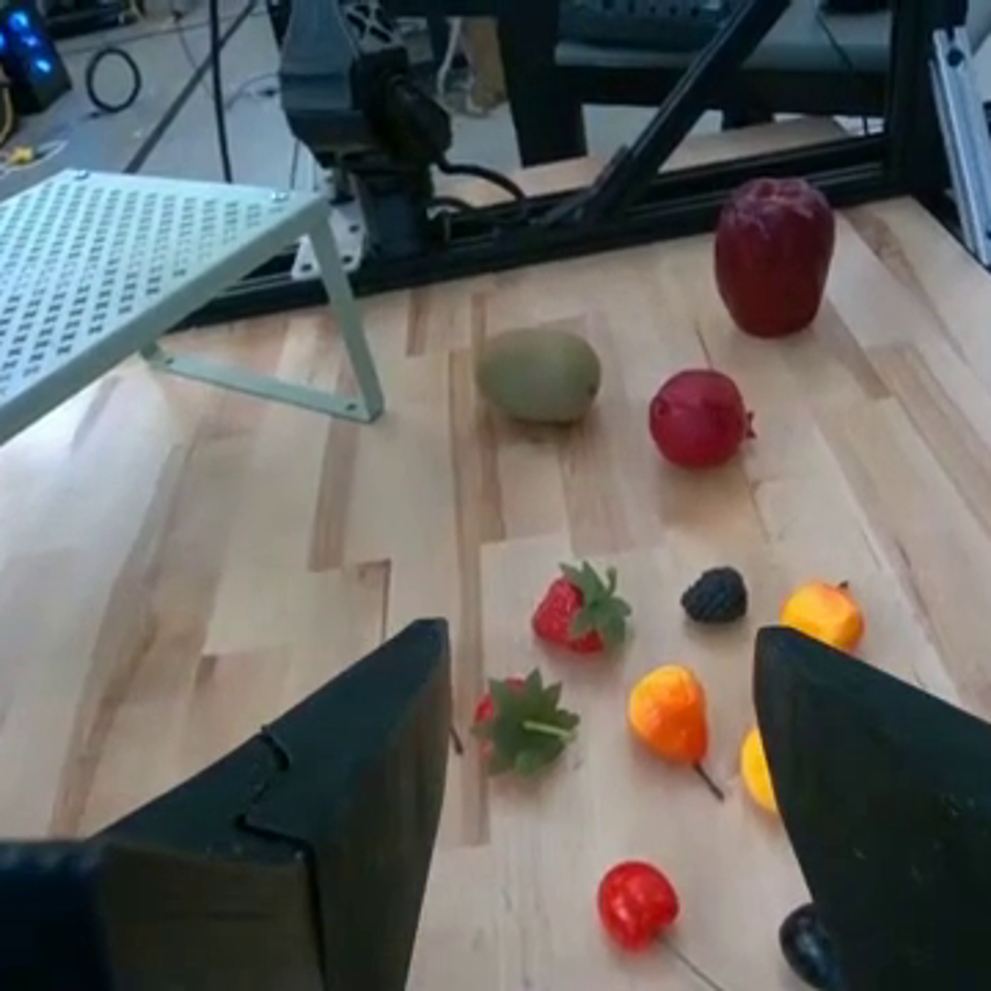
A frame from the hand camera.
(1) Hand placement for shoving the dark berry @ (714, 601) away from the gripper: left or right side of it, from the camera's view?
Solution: left
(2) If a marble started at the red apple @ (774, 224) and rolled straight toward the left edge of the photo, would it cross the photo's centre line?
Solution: yes
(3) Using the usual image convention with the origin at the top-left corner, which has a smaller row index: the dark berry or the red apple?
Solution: the red apple
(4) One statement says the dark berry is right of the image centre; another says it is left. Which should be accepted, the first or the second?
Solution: the first
